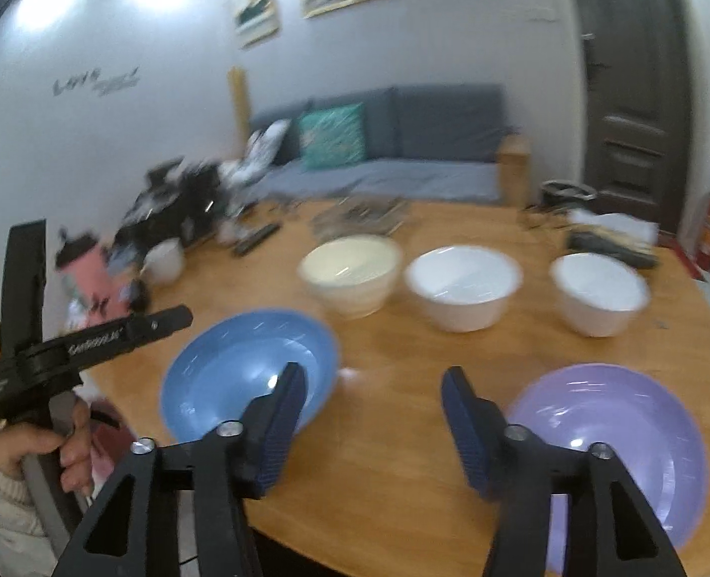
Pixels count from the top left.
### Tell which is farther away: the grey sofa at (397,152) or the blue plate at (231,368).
the grey sofa

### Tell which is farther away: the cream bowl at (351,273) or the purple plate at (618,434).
the cream bowl

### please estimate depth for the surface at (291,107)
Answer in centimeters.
185.2 cm

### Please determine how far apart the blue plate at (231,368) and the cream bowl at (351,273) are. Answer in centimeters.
20.4 cm

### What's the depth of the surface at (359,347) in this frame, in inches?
13.3 in

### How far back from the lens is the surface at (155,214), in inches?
22.2 in

